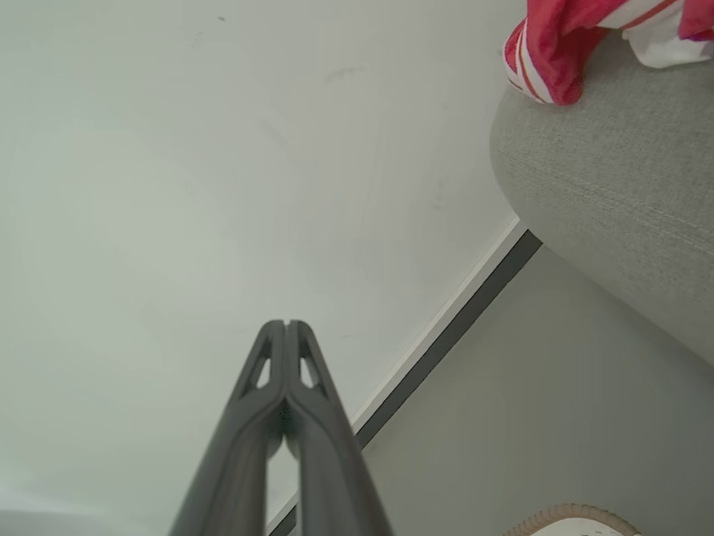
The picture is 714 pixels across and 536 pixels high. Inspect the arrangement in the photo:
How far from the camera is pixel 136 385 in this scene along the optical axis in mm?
706

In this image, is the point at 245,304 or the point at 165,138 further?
the point at 245,304

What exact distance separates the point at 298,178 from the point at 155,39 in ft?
0.818

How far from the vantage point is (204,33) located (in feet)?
1.683

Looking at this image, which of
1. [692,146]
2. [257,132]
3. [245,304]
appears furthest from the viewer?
[245,304]

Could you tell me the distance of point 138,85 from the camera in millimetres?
518

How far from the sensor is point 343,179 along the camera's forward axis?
62.7 centimetres

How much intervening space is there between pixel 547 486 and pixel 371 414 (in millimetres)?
353

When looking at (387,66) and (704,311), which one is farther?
(387,66)

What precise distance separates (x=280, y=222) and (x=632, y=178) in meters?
0.466

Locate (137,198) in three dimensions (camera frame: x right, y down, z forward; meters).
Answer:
(-0.319, -0.104, 0.574)

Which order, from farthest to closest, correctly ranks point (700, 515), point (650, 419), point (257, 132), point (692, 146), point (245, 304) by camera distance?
point (245, 304) > point (257, 132) > point (650, 419) > point (700, 515) > point (692, 146)

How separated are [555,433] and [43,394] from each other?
0.855 m

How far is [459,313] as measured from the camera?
2.497ft

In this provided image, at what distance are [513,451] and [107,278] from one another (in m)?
0.671

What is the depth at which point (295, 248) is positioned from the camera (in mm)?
657

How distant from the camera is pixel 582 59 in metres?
0.289

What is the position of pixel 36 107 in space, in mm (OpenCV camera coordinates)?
(-420, -214, 500)

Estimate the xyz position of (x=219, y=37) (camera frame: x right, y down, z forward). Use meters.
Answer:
(-0.170, -0.286, 0.518)

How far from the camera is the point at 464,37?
0.582 meters

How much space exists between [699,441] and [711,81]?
39.6cm

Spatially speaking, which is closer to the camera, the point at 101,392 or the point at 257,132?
the point at 257,132

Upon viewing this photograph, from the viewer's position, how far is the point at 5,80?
0.479 m
